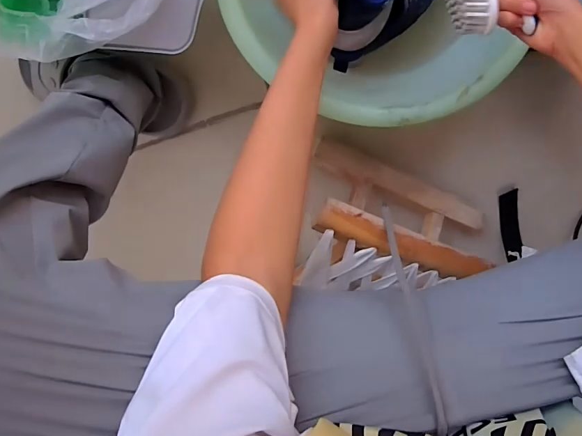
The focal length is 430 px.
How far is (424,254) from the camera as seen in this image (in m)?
0.410

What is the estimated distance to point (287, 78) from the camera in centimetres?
34.3

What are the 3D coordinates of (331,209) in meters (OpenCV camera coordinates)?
(0.037, -0.008, 0.389)

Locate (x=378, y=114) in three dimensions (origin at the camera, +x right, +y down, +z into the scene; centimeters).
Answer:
(9.1, -11.0, 43.7)

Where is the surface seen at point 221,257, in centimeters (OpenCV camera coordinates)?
(-5.0, 2.8, 30.3)

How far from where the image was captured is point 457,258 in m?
0.408

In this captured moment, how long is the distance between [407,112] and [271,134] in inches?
7.02

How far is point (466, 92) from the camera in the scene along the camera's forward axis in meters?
0.424

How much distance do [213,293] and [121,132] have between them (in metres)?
0.238

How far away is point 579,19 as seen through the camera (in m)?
0.238

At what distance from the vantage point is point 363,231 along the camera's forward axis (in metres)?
0.398

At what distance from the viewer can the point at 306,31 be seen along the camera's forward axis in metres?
0.349

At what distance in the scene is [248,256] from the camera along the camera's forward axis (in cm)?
30.1

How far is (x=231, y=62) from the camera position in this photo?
52.5 centimetres
